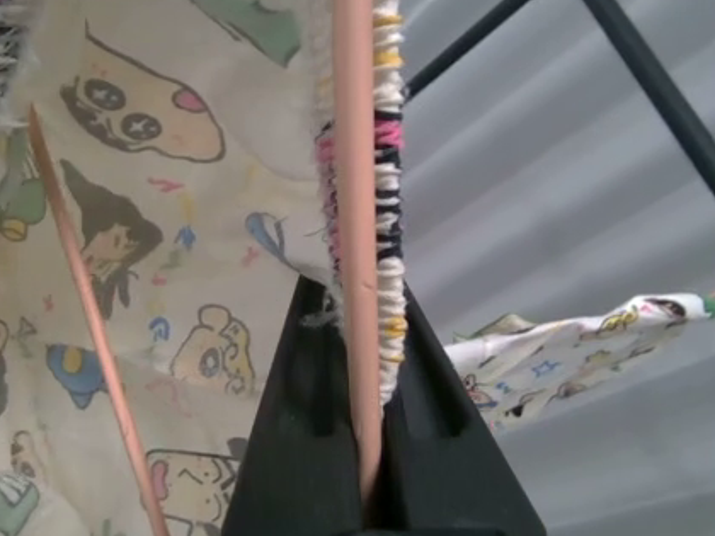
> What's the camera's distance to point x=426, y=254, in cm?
Around 138.8 centimetres.
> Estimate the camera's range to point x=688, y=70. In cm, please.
Point x=688, y=70 sits about 106.4 centimetres away.
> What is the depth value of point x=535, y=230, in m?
Looks like 1.222 metres.
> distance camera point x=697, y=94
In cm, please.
Around 104.2 centimetres.
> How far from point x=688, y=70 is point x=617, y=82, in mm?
Somewhere around 117 millimetres.
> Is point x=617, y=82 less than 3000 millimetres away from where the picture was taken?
Yes.
